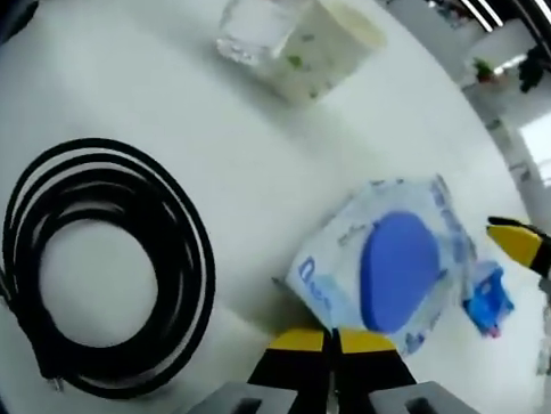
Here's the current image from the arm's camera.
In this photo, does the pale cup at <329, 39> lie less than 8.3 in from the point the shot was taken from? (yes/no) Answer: Yes.
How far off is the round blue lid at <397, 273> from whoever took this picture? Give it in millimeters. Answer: Roughly 146 mm from the viewpoint.
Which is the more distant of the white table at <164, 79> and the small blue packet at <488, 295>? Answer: the small blue packet
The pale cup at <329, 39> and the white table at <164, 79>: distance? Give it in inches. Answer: Somewhere around 4.5 in.
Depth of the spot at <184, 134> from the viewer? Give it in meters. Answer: I'd say 0.138 m.
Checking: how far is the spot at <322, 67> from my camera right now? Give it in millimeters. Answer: The spot at <322, 67> sits about 144 mm away.
